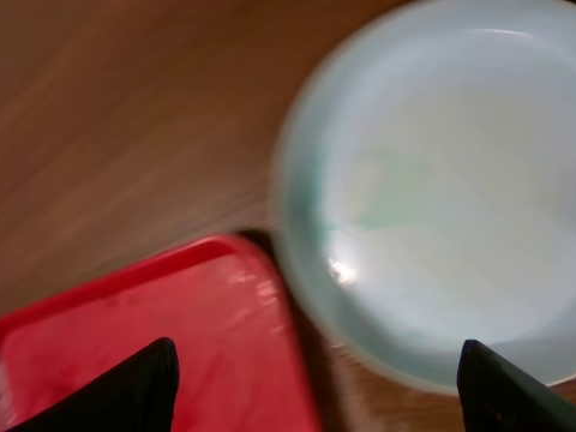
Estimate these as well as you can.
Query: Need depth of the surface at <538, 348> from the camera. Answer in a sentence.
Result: It's 17.4 cm away.
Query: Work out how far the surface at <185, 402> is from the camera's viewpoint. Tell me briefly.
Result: Somewhere near 30.9 cm.
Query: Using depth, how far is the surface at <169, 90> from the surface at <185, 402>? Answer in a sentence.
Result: I get 24.9 cm.
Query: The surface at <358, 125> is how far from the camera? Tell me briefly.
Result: 22.0 cm or so.
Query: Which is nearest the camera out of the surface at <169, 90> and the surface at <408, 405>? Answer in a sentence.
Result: It looks like the surface at <408, 405> is nearer.
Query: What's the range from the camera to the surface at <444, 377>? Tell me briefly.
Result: Around 19.3 cm.
